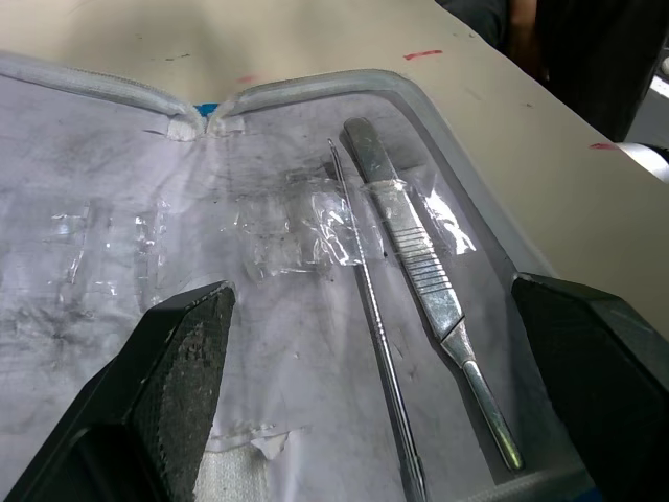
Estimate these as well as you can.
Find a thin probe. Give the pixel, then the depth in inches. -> (x=376, y=334), 3.7 in
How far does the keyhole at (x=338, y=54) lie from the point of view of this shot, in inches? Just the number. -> not in this picture
